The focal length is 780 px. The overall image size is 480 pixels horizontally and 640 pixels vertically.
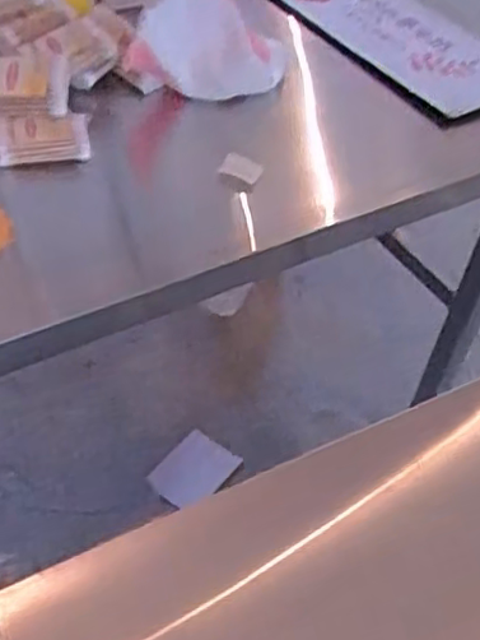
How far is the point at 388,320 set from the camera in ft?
4.72

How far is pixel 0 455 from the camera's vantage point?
3.268ft

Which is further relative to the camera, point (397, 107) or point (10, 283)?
point (397, 107)

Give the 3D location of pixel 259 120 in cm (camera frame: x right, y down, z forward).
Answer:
(1.7, -17.5, 72.2)

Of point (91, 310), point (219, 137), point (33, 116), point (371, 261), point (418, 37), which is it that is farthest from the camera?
point (371, 261)

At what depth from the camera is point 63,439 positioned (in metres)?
1.07

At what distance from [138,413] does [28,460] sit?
0.19 meters

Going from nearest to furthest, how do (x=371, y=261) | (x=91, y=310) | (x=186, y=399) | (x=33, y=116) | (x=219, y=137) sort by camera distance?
(x=91, y=310), (x=33, y=116), (x=219, y=137), (x=186, y=399), (x=371, y=261)

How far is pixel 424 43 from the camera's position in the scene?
85.4 centimetres

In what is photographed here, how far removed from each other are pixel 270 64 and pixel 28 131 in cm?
24.1

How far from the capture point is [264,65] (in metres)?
0.76

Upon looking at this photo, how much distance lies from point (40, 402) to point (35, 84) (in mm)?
539

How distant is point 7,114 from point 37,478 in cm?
51.3

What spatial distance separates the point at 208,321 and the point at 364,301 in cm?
32.7

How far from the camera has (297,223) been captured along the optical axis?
0.69 metres

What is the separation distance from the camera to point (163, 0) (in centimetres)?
69.2

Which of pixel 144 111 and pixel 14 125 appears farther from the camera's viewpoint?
pixel 144 111

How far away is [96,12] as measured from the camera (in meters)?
0.78

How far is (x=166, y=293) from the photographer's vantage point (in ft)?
1.85

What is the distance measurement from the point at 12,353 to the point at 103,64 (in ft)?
1.07

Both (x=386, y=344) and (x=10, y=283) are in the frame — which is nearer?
(x=10, y=283)

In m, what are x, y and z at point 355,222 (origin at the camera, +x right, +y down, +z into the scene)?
(0.093, -0.076, 0.640)

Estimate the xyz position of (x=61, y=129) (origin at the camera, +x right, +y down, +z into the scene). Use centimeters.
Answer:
(-14.6, -15.3, 65.8)
